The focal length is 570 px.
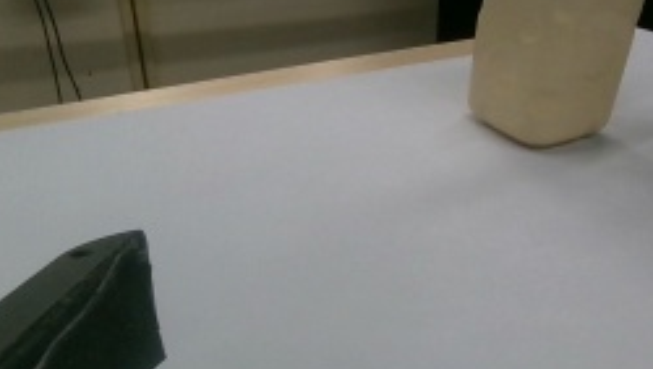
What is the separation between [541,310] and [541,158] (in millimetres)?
151

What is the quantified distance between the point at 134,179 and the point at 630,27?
0.32m

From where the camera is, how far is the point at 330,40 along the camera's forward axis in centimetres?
176.7

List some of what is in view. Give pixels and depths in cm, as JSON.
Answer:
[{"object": "cup", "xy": [555, 48], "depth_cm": 33.7}]

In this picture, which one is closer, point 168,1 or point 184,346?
point 184,346

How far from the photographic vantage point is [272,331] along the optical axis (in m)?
0.23

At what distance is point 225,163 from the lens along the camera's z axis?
0.35 metres

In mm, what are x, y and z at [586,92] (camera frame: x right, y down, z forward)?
(167, -59, 358)

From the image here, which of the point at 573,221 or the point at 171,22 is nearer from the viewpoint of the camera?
the point at 573,221

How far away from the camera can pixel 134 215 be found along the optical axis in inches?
11.78

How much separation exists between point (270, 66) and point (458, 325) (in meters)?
1.54

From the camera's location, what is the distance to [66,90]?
4.656 ft

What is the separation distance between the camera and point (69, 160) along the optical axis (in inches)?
13.82

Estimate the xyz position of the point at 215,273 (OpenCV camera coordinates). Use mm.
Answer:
(-50, 40, 258)

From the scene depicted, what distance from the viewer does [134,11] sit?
4.709 feet

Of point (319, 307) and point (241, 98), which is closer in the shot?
point (319, 307)

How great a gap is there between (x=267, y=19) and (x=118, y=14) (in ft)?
1.31

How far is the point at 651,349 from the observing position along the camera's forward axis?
21.6 cm
